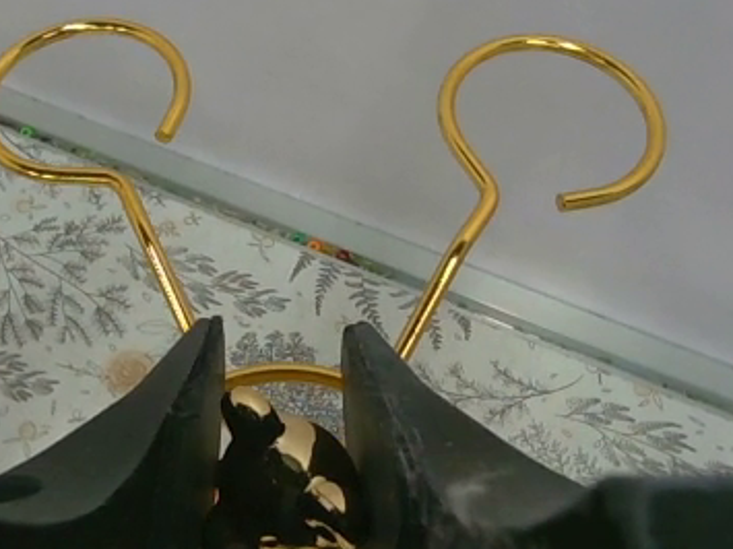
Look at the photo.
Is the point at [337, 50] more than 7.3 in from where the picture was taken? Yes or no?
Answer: yes
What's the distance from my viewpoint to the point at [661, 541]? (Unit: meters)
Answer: I'd estimate 0.035 m.
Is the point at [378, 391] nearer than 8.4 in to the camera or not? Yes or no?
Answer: yes
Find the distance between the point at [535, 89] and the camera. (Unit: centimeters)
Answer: About 36.5 cm.
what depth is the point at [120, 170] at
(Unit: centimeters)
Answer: Maybe 52.9 cm.
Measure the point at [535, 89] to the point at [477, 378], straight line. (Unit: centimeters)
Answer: My estimate is 17.9 cm.
